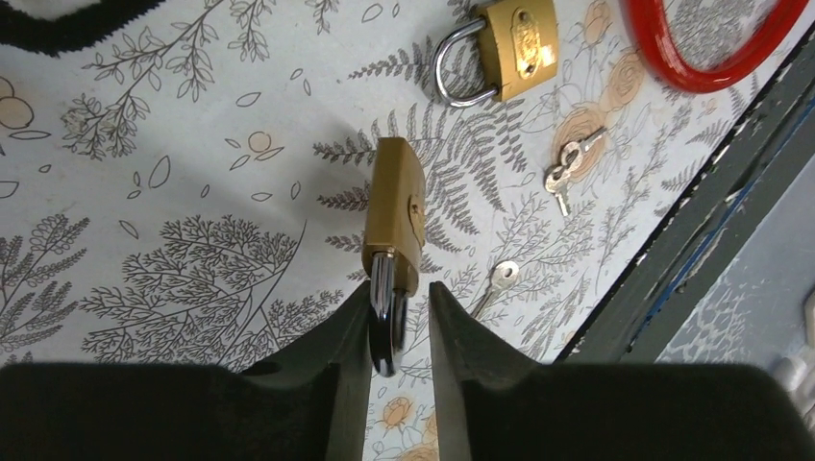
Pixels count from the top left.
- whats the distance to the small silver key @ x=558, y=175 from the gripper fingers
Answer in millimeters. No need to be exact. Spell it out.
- One hundred thirteen millimetres.
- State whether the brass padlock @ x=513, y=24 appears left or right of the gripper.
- Right.
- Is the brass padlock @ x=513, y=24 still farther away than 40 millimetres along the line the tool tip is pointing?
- Yes.
